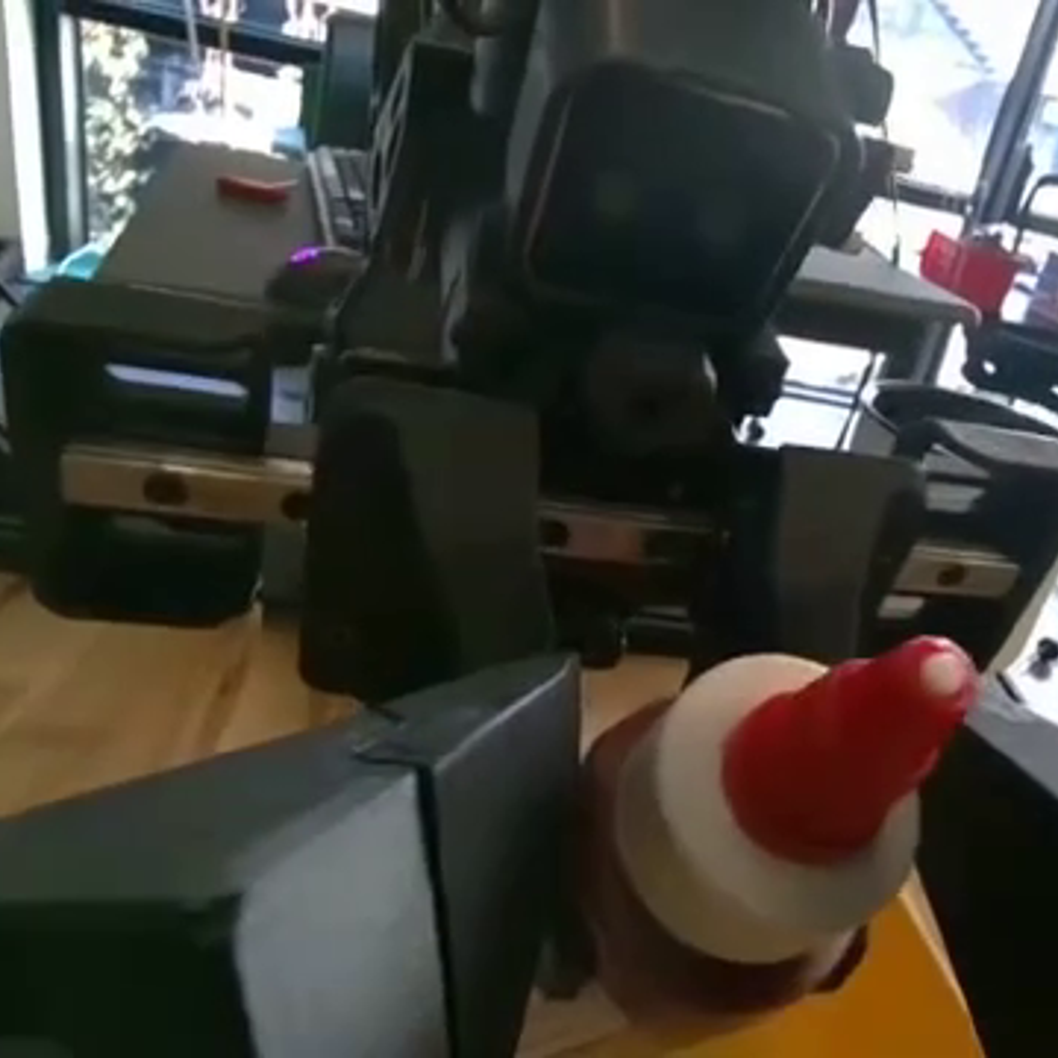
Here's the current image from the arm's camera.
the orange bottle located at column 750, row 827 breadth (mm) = 32
